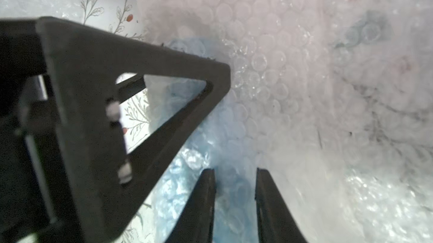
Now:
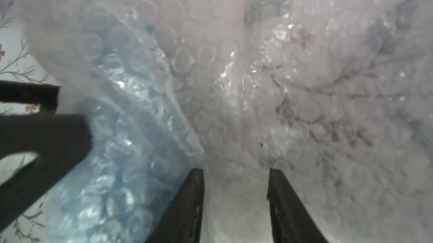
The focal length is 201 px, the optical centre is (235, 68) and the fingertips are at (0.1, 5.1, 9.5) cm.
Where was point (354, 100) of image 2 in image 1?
out of view
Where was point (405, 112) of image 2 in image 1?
out of view
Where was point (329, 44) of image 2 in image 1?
[426, 76]
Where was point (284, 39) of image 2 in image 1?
[378, 65]
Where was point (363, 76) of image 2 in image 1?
out of view
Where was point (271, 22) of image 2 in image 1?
[365, 48]
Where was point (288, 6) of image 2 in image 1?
[385, 37]
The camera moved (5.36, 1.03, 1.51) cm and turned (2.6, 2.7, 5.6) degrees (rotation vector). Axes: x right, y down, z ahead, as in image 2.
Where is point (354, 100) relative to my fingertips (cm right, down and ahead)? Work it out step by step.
In image 1: out of view, so can't triangulate
Estimated depth ≈ 9.6 cm
Right of the camera = (x − centre x) × depth ÷ focal length = (354 − 235) × 9.6 ÷ 201 = 5.7 cm
Down from the camera = (y − centre y) × depth ÷ focal length = (100 − 68) × 9.6 ÷ 201 = 1.5 cm
Offset = (right, down, depth) − fingertips = (5.7, 1.5, 9.6) − (0.1, 5.1, 9.5) = (5.6, -3.6, 0.1) cm
Is that point where the fingertips would close? no
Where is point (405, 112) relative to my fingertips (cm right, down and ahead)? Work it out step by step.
In image 1: out of view, so can't triangulate
Estimated depth ≈ 9.0 cm
Right of the camera = (x − centre x) × depth ÷ focal length = (405 − 235) × 9.0 ÷ 201 = 7.6 cm
Down from the camera = (y − centre y) × depth ÷ focal length = (112 − 68) × 9.0 ÷ 201 = 2.0 cm
Offset = (right, down, depth) − fingertips = (7.6, 2.0, 9.0) − (0.1, 5.1, 9.5) = (7.5, -3.1, -0.5) cm
Is that point where the fingertips would close? no
